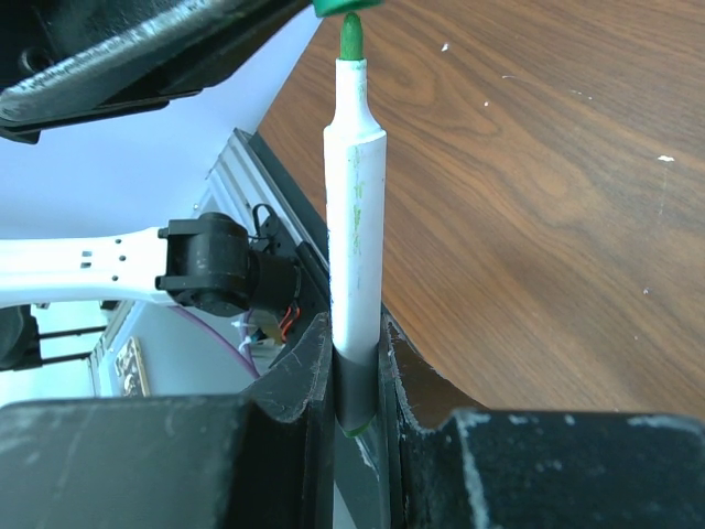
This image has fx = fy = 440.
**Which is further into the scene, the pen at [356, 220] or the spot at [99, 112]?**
That's the spot at [99, 112].

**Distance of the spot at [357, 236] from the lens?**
About 9.0 cm from the camera.

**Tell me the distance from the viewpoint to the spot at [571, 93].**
Roughly 32.9 cm.

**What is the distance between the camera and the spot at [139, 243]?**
The depth is 38.0 cm.

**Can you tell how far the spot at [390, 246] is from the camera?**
About 42.1 cm.

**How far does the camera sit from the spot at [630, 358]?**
The camera is 27.3 cm from the spot at [630, 358].

